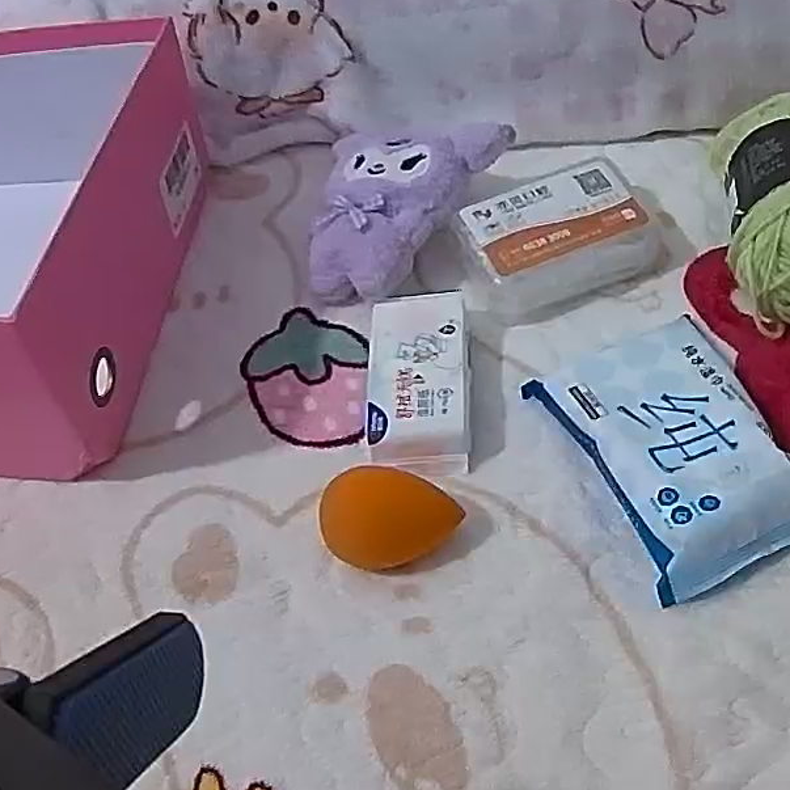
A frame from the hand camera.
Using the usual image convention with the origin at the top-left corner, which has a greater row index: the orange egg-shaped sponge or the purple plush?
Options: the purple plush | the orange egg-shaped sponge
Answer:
the orange egg-shaped sponge
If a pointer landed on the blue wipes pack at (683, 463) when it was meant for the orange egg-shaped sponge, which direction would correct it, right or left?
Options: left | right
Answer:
left
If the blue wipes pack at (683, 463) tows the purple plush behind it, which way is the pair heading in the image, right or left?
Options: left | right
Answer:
right
